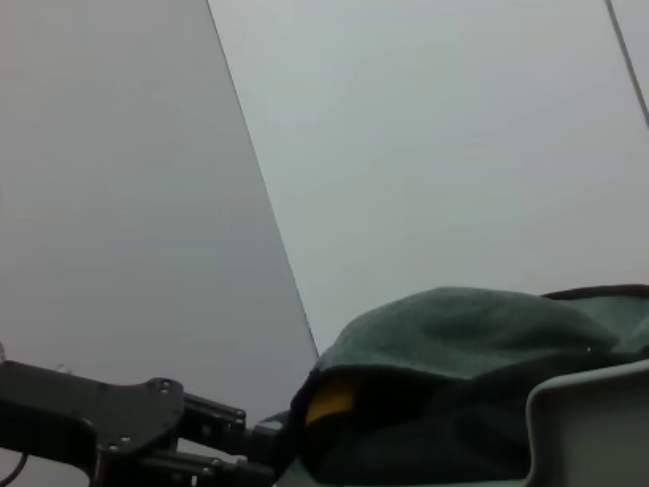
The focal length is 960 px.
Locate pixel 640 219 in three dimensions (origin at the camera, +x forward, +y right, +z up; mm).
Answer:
(617, 202, 15)

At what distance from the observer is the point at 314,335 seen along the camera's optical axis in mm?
838

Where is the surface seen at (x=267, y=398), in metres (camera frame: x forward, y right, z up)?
(0.827, -0.049, -0.134)

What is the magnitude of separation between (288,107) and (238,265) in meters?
0.142

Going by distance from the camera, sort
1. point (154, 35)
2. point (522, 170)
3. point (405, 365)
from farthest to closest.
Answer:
point (154, 35) > point (522, 170) > point (405, 365)

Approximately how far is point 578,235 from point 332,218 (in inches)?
8.78

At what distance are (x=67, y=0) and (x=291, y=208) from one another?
252 mm

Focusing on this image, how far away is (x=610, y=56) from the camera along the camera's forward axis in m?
0.612

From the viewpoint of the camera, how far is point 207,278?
817 mm

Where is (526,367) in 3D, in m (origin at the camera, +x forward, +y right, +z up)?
(0.423, 0.089, -0.055)

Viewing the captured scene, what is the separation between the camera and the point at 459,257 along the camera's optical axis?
0.716 m

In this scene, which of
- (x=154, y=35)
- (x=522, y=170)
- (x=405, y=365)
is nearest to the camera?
(x=405, y=365)

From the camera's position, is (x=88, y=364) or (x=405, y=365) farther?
(x=88, y=364)

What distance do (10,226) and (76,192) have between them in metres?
0.058

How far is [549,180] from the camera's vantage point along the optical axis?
0.655 metres

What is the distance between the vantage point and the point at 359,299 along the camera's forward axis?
31.11 inches

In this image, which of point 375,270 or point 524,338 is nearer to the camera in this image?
point 524,338

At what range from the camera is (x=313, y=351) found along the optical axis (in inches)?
33.29

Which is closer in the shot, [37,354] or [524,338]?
[524,338]

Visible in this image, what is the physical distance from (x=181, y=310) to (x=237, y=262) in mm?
63

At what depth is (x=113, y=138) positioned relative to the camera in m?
0.799

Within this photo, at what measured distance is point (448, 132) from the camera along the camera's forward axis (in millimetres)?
705

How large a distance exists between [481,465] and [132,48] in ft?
1.787
